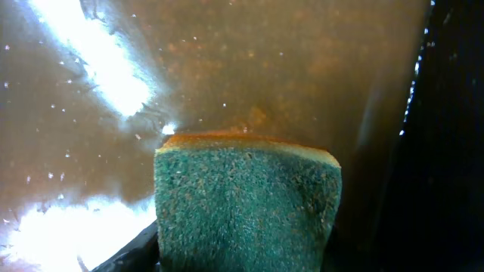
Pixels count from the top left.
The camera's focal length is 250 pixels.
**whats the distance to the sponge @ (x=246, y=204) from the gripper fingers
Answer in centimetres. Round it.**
3

